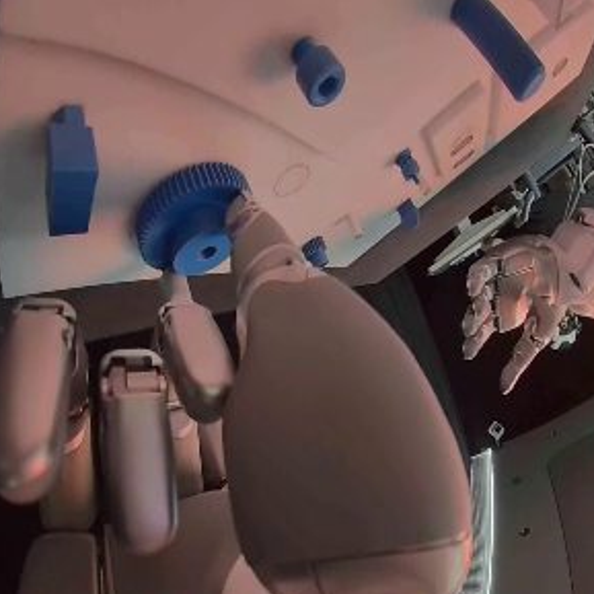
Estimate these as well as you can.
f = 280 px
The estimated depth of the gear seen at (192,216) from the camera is 10.8 centimetres.
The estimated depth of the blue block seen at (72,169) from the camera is 4.9 centimetres.
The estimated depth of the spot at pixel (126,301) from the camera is 16.7 centimetres.
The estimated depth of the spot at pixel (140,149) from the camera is 8.2 centimetres.
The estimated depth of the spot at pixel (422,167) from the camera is 23.7 centimetres.
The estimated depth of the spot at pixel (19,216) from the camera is 6.6 centimetres.
